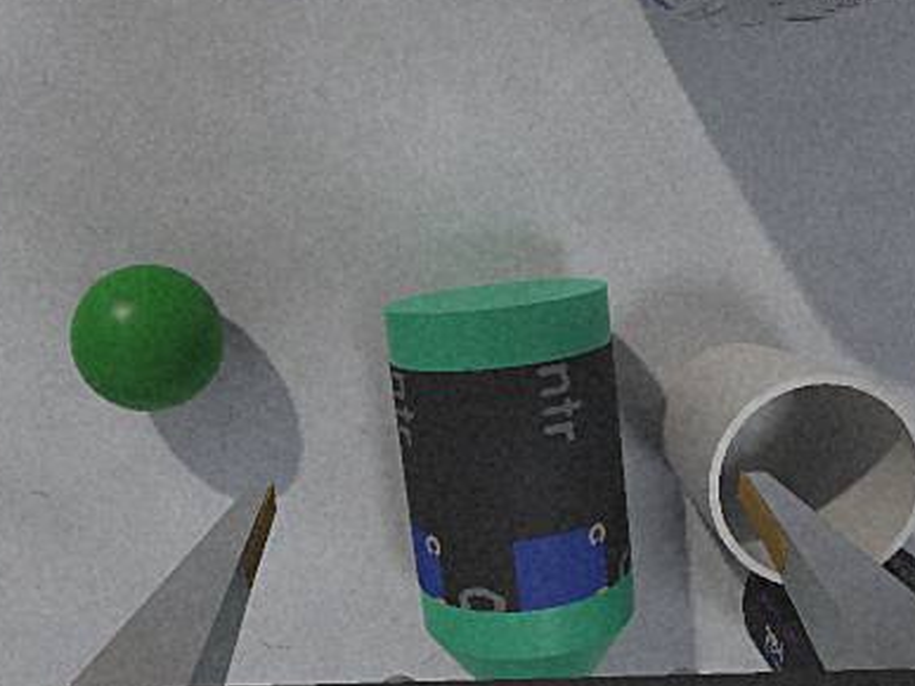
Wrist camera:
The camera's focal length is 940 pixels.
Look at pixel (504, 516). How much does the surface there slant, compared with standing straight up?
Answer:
81 degrees.
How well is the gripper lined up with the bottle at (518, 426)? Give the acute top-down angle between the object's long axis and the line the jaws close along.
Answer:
85 degrees.
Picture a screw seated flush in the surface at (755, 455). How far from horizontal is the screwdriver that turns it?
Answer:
90 degrees.
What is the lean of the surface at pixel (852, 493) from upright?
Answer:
2 degrees.
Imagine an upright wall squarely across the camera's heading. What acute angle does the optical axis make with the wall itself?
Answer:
9 degrees.
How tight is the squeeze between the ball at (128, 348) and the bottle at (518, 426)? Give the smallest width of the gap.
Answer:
48 millimeters.
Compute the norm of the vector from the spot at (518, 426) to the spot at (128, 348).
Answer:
106 millimeters.
